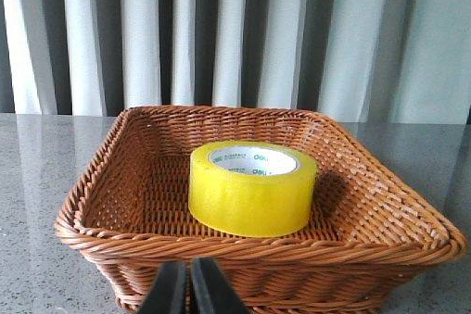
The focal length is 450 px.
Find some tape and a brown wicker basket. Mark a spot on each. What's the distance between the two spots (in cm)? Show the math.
Tape: at (249, 187), depth ≈ 35.6 cm
Brown wicker basket: at (374, 233), depth ≈ 34.2 cm
Gap across the image ≈ 9.7 cm
Depth gap = 35.6 - 34.2 = 1.4 cm
Straight-line distance = √(gap across the image² + depth gap²) = √(9.7² + 1.4²) = 9.8 cm
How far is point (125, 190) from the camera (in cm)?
40.2
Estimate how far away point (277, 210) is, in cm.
36.3
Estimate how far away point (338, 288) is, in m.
0.277
